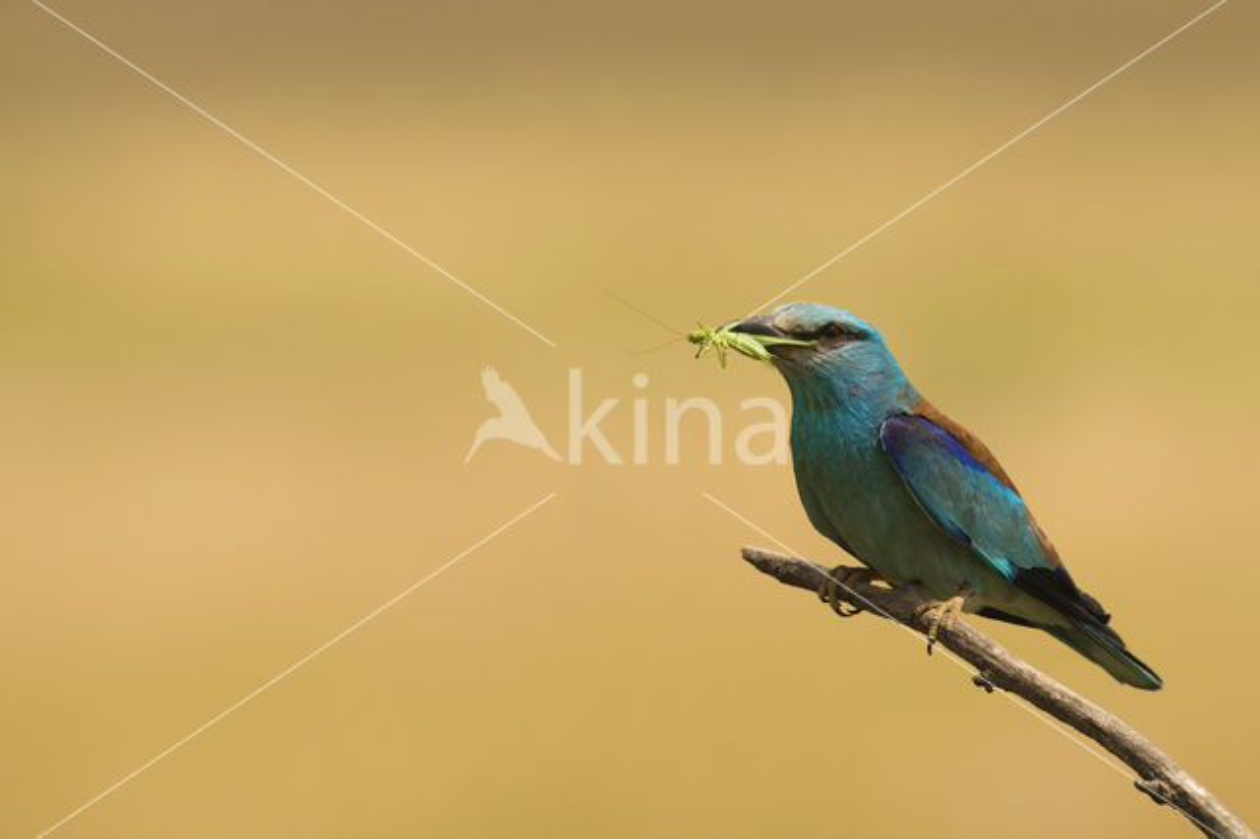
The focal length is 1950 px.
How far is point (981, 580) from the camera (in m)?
1.028
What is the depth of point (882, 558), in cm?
104.0
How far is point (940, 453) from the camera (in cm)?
102.1
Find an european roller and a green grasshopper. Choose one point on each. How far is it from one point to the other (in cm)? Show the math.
European roller: pixel (920, 489), depth ≈ 101.1 cm
Green grasshopper: pixel (737, 343), depth ≈ 99.0 cm
Gap across the image ≈ 12.2 cm
Depth gap = 101.1 - 99.0 = 2.1 cm
Straight-line distance = √(gap across the image² + depth gap²) = √(12.2² + 2.1²) = 12.4 cm
